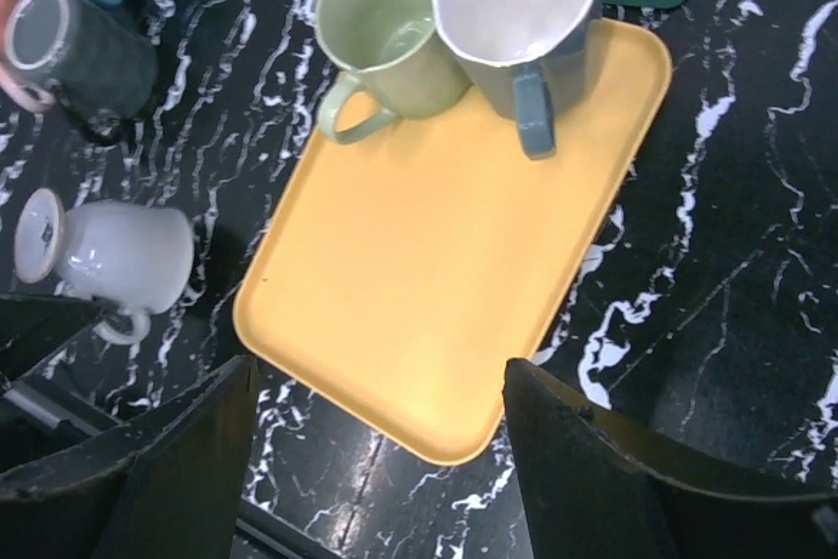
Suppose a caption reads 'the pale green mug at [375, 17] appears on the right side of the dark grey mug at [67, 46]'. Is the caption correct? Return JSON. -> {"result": "yes"}
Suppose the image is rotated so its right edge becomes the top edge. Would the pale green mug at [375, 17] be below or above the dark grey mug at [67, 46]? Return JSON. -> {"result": "above"}
